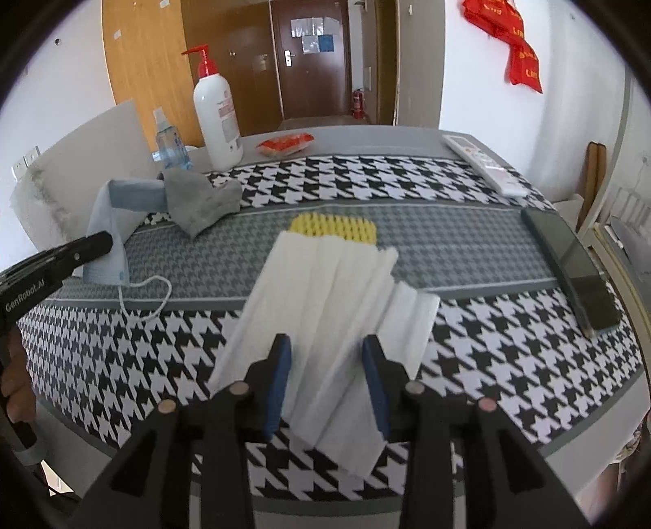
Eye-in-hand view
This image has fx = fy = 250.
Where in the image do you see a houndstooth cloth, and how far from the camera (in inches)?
x=509, y=366, 4.7 in

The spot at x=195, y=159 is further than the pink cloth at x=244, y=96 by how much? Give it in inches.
Not in the image

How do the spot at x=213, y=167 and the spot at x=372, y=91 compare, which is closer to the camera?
The spot at x=213, y=167

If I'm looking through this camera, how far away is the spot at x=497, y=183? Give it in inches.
9.2 in

